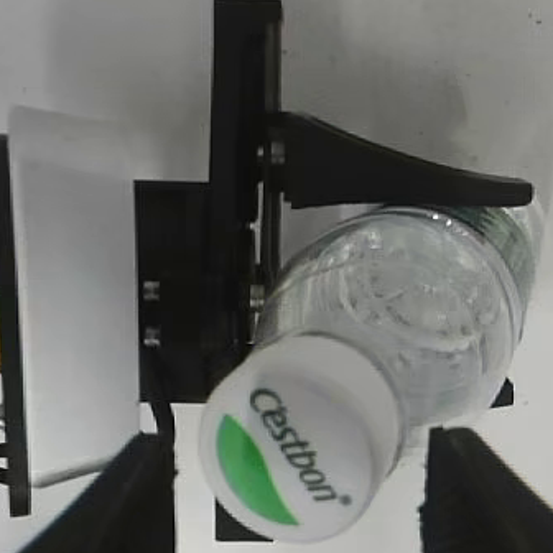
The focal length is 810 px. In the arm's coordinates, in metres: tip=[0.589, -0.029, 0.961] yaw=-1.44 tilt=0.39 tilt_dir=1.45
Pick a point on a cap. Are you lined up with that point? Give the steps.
Cap: pixel (300, 436)
Where the gripper would land: (309, 477)
Gap right in the image ≈ -0.001 m
Gap up in the image ≈ 0.006 m
Image right, in the arm's axes = (cos(yaw), sin(yaw)) = (cos(-1.44), sin(-1.44)) = (0.130, -0.991)
Image up, in the arm's axes = (-sin(yaw), cos(yaw)) = (0.991, 0.130)
Move = gap right × image right + gap up × image up = -0.001 × (0.130, -0.991) + 0.006 × (0.991, 0.130) = (0.006, 0.002) m
Target = tip + move = (0.589, -0.029) + (0.006, 0.002) = (0.595, -0.027) m
Length of the move = √(0.006² + 0.002²) = 0.006 m
Lined up (within 0.02 m)? 0.006 < 0.02, so yes
